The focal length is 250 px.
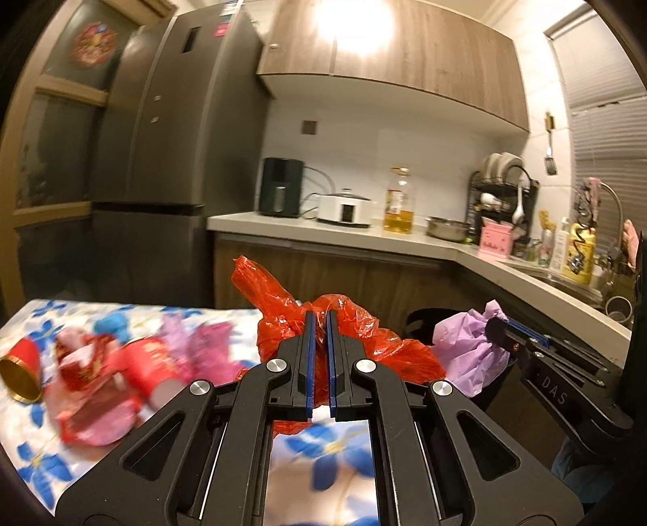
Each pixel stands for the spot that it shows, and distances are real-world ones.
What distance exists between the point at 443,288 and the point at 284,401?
3.273 ft

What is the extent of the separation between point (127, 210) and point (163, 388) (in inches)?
37.23

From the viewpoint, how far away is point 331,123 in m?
1.330

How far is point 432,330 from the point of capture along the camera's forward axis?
469 mm

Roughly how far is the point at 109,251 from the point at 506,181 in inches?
78.80

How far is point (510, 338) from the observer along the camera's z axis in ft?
0.408

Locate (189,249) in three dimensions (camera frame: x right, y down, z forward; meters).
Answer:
(-0.482, -0.031, 0.813)

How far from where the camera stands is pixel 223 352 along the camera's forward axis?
0.800ft

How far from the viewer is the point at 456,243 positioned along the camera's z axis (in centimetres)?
113.8

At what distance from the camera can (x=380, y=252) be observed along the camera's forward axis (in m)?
0.907

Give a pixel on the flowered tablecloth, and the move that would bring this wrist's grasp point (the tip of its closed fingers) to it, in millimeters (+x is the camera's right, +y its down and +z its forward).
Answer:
(323, 445), offset (4, 174, 86)

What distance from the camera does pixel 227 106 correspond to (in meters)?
0.828

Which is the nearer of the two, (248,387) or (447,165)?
(248,387)

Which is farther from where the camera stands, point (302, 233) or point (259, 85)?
point (259, 85)

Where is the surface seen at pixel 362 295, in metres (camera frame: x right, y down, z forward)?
(0.163, 0.147, 0.944)

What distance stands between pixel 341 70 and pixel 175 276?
118.3cm

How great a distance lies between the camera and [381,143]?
4.384 ft

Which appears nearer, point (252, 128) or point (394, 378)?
point (394, 378)
